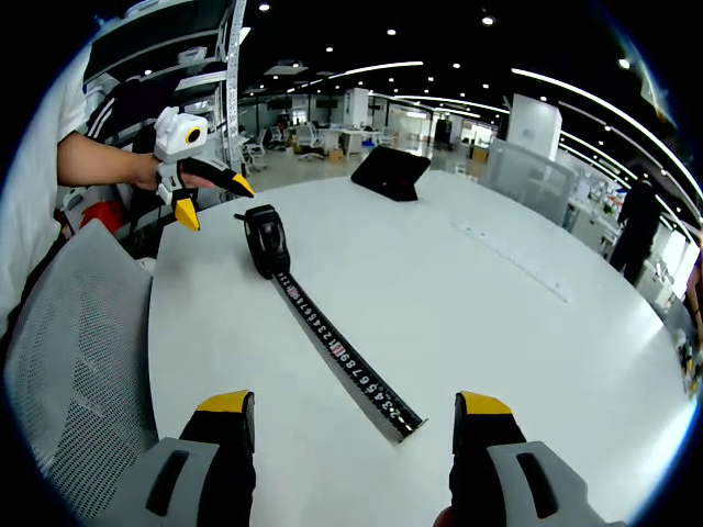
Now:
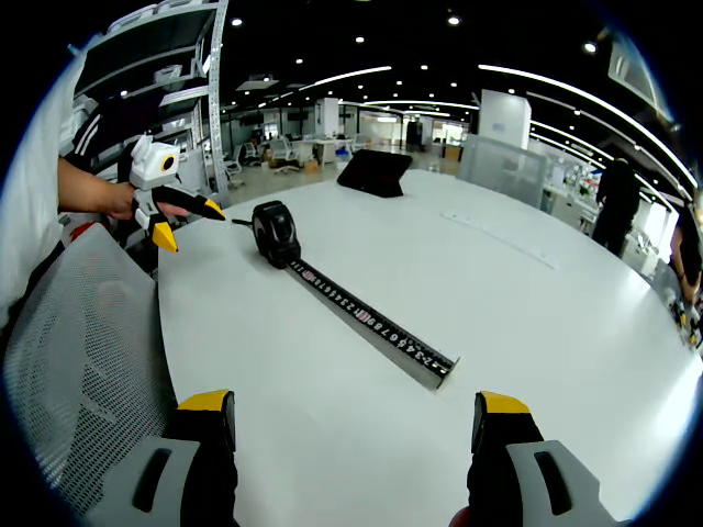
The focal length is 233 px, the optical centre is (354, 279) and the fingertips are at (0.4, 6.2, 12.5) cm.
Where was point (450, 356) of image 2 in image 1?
[418, 413]
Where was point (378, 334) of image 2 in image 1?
[348, 374]
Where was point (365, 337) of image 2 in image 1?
[336, 374]
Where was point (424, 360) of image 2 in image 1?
[391, 412]
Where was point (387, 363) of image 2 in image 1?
[352, 407]
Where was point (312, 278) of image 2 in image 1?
[295, 295]
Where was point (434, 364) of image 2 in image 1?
[401, 418]
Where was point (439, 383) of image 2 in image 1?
[402, 439]
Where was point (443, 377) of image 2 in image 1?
[406, 434]
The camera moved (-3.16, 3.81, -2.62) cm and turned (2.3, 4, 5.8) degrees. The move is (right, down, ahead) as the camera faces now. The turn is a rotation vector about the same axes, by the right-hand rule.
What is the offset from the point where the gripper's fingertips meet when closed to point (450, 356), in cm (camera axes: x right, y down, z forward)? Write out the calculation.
Match in image 1: (418, 413)
Lens distortion: too large to triangulate
Estimated depth ~ 20.1 cm
Right of the camera ~ 9.2 cm
Down from the camera ~ 7.3 cm
Offset = (right, down, depth) - fingertips = (9.2, 7.3, 20.1) - (0.4, 6.2, 12.5) = (8.8, 1.1, 7.6) cm
Between the fingers? no
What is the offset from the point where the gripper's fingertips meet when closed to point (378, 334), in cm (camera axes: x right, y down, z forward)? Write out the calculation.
Match in image 1: (348, 374)
Lens distortion: too large to triangulate
Estimated depth ~ 21.1 cm
Right of the camera = (x - centre x) * depth / focal length = (378 - 354) * 21.1 / 233 = 2.2 cm
Down from the camera = (y - centre y) * depth / focal length = (334 - 279) * 21.1 / 233 = 5.0 cm
Offset = (right, down, depth) - fingertips = (2.2, 5.0, 21.1) - (0.4, 6.2, 12.5) = (1.8, -1.2, 8.6) cm
Between the fingers? no
